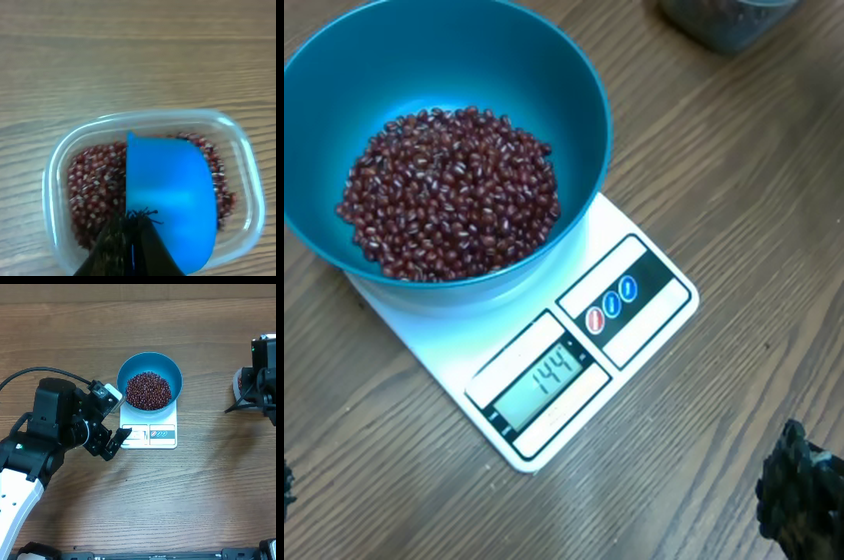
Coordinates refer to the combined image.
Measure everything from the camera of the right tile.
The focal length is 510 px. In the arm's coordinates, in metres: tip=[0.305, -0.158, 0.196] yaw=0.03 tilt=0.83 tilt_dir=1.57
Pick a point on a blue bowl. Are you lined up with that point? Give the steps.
Blue bowl: pixel (317, 94)
Where the gripper would land, going straight down: (520, 471)
Offset right in the image ≈ -0.112 m
Offset up in the image ≈ 0.185 m
Image right, in the arm's axes = (cos(yaw), sin(yaw)) = (cos(0.03), sin(0.03)) = (1.000, 0.030)
Image up, in the arm's axes = (-sin(yaw), cos(yaw)) = (-0.030, 1.000)
Move = offset right · image right + offset up · image up = -0.112 · (1.000, 0.030) + 0.185 · (-0.030, 1.000) = (-0.118, 0.182) m
Target = tip + move = (0.305, -0.158) + (-0.118, 0.182) = (0.187, 0.024) m
Length of the move = √((-0.118)² + 0.182²) = 0.217 m
Lined up (within 0.02 m)? 0.217 ≥ 0.02, so no
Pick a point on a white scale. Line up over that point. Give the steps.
White scale: pixel (650, 318)
Where the gripper would land, going straight down: (520, 471)
Offset right in the image ≈ 0.076 m
Offset up in the image ≈ 0.088 m
Image right, in the arm's axes = (cos(yaw), sin(yaw)) = (cos(0.03), sin(0.03)) = (1.000, 0.030)
Image up, in the arm's axes = (-sin(yaw), cos(yaw)) = (-0.030, 1.000)
Move = offset right · image right + offset up · image up = 0.076 · (1.000, 0.030) + 0.088 · (-0.030, 1.000) = (0.073, 0.090) m
Target = tip + move = (0.305, -0.158) + (0.073, 0.090) = (0.378, -0.068) m
Length of the move = √(0.073² + 0.090²) = 0.116 m
Lined up before moving (within 0.02 m)? 0.116 ≥ 0.02, so no
